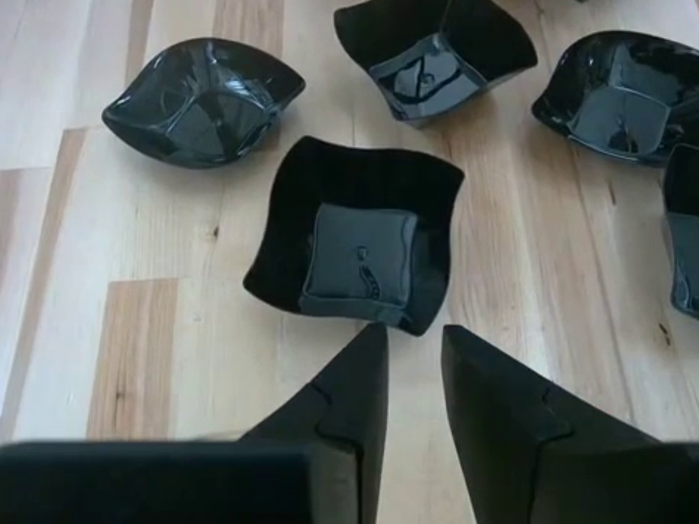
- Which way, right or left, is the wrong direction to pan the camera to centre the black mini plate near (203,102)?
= right
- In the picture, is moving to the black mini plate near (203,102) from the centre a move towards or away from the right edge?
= away from
